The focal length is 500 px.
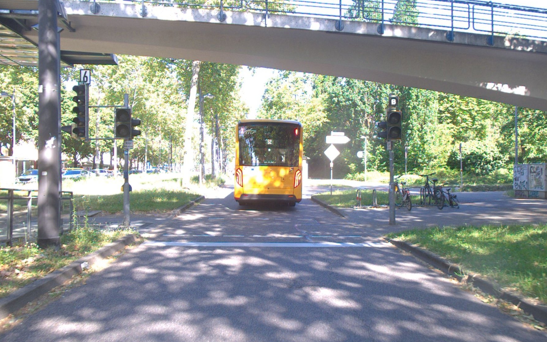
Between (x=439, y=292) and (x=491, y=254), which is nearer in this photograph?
(x=439, y=292)

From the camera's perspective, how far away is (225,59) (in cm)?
1577

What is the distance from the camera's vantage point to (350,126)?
57.8 meters

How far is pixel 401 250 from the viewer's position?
9771mm

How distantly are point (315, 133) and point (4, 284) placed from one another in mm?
61223

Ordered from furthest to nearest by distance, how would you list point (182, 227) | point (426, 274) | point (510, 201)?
point (510, 201) > point (182, 227) > point (426, 274)

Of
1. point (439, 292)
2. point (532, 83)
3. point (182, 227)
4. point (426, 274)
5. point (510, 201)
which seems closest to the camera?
point (439, 292)

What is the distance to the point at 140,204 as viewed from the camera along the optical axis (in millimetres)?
19584

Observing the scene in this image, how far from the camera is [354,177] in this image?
191 ft

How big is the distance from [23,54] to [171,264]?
37.6 ft

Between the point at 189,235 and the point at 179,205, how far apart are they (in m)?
6.65

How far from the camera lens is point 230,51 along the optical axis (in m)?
15.0

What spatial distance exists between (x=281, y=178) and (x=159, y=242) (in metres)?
7.99

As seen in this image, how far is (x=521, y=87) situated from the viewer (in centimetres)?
1614

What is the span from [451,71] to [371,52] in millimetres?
2687

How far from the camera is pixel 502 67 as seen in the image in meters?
16.1

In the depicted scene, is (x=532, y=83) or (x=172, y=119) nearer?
(x=532, y=83)

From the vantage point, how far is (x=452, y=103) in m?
54.2

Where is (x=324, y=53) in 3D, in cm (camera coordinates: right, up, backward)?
(157, 346, -1532)

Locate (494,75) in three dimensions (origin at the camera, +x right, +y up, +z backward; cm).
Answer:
(715, 294, -1605)

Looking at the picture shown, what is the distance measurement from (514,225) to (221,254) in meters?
6.83

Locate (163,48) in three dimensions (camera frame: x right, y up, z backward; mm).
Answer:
(-3288, 3487, -14896)

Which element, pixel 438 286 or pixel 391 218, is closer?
pixel 438 286
